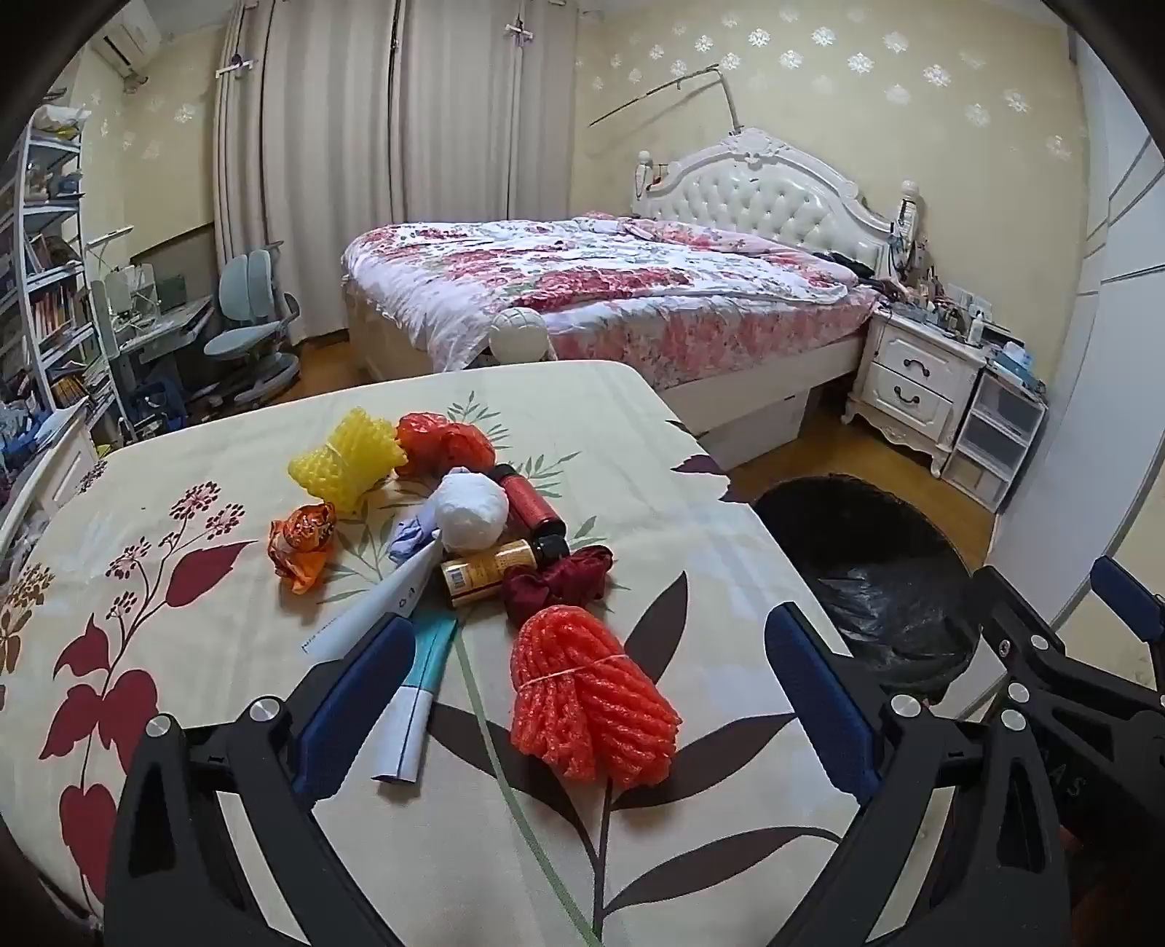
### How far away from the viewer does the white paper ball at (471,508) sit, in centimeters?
22.3 centimeters

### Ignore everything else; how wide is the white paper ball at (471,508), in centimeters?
4.0 centimeters

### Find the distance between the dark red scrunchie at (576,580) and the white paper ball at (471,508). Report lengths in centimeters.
6.5 centimeters

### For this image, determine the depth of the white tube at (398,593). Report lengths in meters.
0.197 meters

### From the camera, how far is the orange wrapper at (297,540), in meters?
0.212 meters

